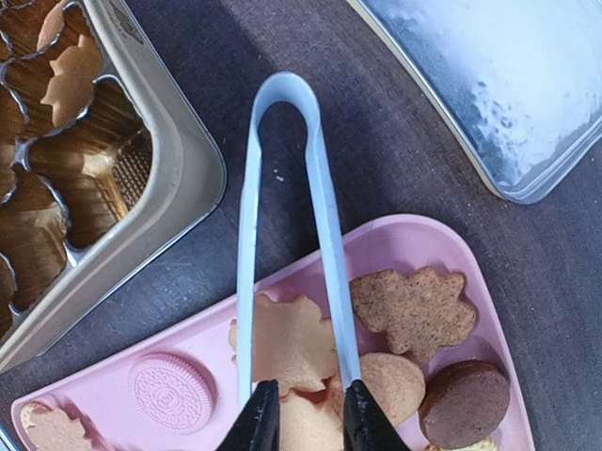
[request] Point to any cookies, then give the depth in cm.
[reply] [292, 342], 11.5 cm
